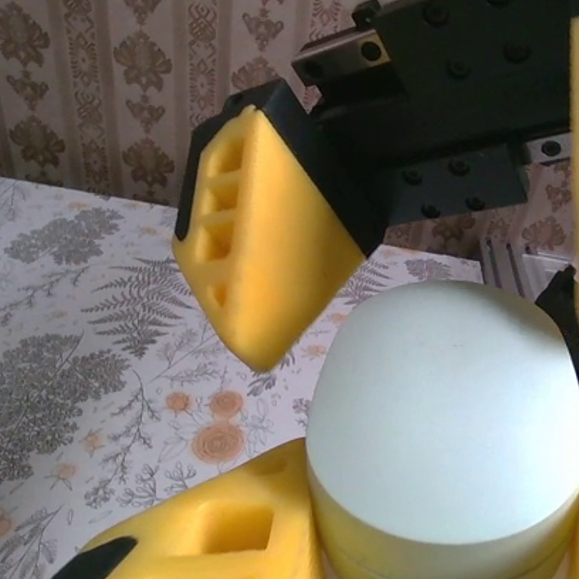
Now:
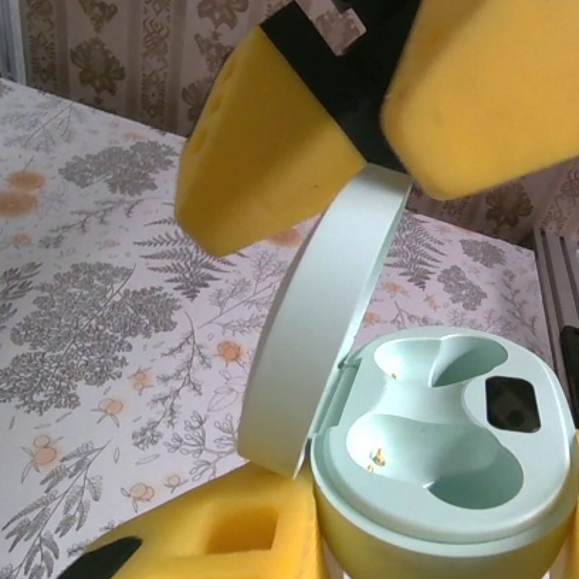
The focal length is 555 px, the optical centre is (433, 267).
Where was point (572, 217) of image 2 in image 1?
[514, 223]
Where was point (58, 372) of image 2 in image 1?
[11, 446]
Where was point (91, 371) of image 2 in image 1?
[43, 440]
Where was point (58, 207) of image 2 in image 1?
[5, 287]
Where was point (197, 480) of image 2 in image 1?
hidden
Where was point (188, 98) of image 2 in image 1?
[129, 160]
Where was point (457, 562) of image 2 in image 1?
moved
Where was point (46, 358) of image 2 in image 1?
out of view
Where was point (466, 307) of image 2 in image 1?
hidden
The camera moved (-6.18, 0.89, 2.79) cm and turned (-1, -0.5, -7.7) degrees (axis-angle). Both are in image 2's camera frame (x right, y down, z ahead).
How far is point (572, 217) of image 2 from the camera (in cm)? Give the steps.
In image 1: (514, 223)
Lens distortion: small
With the camera's turn undone = (514, 223) rotated by (1, 0.5, 7.7) degrees = (525, 225)
Parallax in x = 525 - 572 = -47 px
Pixels from centre = 525 - 433 = 92 px
Depth = (focal length × move right - pixels from centre × move ahead) / parallax = (555 × (-6.18) - 92 × 2.79) / (-47) = (-3429.9 - 256.68) / (-47) = -3686.58 / (-47) = 78.4 cm
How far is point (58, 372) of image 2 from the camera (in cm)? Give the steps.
In image 1: (11, 446)
Lens distortion: too large to triangulate
Depth by eye ≈ 38.0 cm
